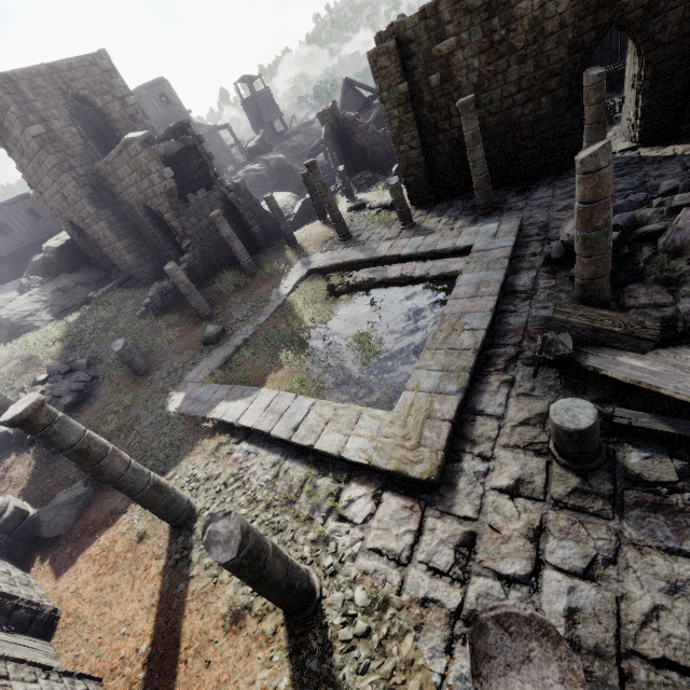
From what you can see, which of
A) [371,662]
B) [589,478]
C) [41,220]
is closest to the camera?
[371,662]

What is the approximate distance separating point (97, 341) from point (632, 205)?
20.2 meters

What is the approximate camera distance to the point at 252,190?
1197 inches

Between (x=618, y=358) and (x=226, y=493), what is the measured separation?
800 cm

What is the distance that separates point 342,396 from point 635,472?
5.81 metres

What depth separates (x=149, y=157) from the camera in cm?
1483

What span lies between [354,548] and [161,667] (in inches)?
132

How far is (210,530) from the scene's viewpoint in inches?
169

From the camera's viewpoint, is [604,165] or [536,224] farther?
[536,224]

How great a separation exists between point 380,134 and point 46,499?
2748cm

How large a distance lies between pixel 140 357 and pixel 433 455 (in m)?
11.7

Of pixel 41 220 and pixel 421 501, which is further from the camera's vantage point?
pixel 41 220

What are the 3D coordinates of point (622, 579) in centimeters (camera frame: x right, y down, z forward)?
(331, 279, 411)

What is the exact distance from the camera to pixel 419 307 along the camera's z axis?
1062 cm

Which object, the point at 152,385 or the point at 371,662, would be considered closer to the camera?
the point at 371,662

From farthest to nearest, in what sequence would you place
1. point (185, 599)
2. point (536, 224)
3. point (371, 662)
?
point (536, 224) > point (185, 599) > point (371, 662)

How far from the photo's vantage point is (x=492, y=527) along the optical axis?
511 centimetres

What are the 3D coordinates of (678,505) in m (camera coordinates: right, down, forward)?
(4.26, 2.04, 4.40)

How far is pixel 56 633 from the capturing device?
6250 millimetres

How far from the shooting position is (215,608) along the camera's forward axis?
5625 mm

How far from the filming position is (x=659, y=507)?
4469 millimetres

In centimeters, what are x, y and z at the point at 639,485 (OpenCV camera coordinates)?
(404, 193, 473)

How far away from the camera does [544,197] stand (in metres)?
12.5
